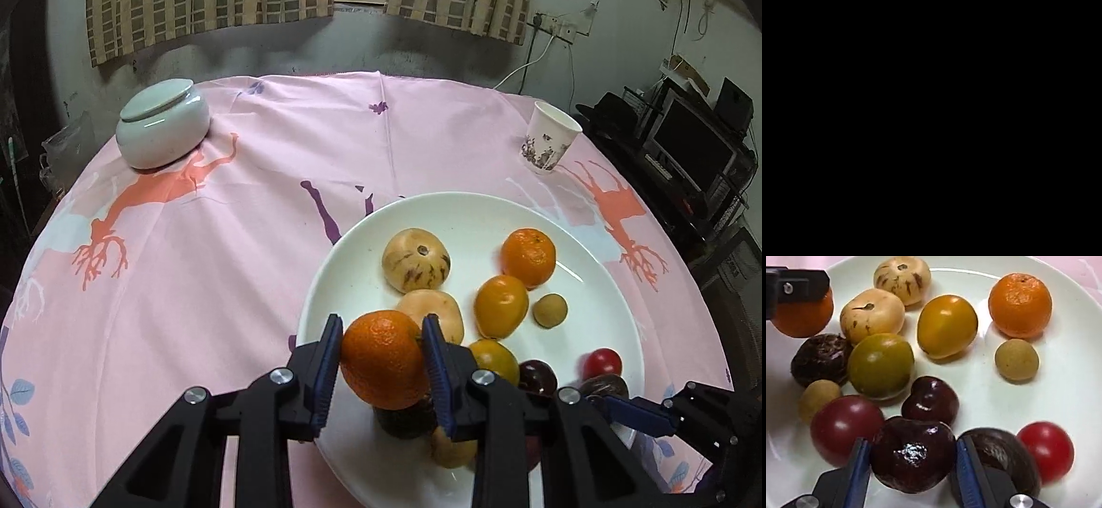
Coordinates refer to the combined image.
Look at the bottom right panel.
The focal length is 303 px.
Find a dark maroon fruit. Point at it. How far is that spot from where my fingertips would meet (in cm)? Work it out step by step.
Where the fingertips would meet: at (918, 452), depth: about 12.9 cm
Dark maroon fruit: at (912, 461), depth: about 10.7 cm
Forward = object depth - fingertip depth = 10.7 - 12.9 = -2.2 cm
Right of the fingertips: about -0.2 cm
Down from the fingertips: about -0.3 cm
Distance = sqrt(forward^2 + right^2 + down^2) = sqrt((-2.2)^2 + (-0.2)^2 + (-0.3)^2) = 2.2 cm
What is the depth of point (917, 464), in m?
0.107
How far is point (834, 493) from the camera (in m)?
0.082
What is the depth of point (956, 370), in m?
0.199
